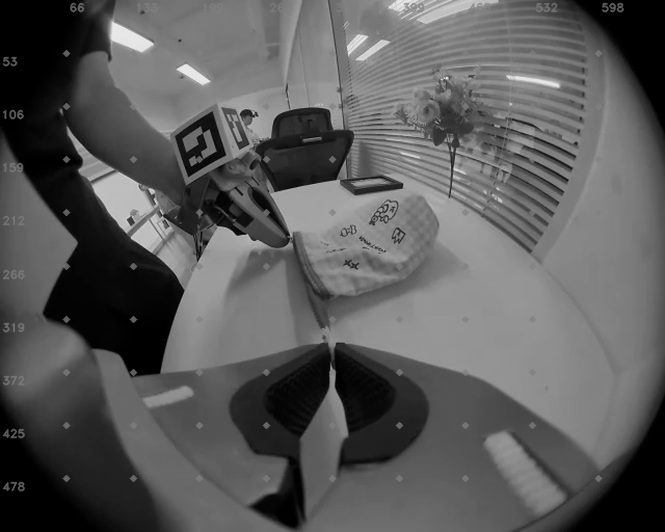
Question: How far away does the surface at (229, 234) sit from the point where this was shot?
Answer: Around 311 mm.

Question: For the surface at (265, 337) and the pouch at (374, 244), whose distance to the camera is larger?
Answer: The pouch at (374, 244) is more distant.

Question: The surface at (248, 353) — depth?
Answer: About 133 mm from the camera.

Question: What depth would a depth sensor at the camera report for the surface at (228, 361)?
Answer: Looks like 126 mm.

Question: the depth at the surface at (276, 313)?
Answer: The camera is 165 mm from the surface at (276, 313).

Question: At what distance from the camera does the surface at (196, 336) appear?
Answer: Roughly 144 mm.

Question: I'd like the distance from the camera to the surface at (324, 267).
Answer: It's about 175 mm away.

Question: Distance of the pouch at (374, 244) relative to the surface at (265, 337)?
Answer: About 163 mm apart.

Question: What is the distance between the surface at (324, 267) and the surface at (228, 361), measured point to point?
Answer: ~142 mm

